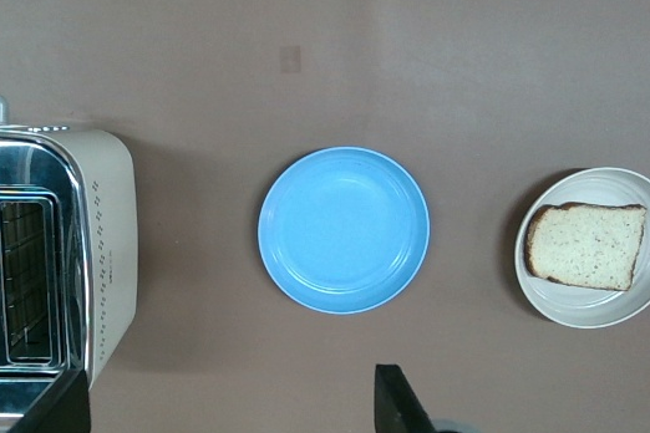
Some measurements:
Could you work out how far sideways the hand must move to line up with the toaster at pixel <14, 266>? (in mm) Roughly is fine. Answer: Just about 204mm to the left.
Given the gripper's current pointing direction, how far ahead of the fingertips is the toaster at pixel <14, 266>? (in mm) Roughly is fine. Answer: Around 242mm forward.
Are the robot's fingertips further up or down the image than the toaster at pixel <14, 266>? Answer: The robot's fingertips are further down in the image.
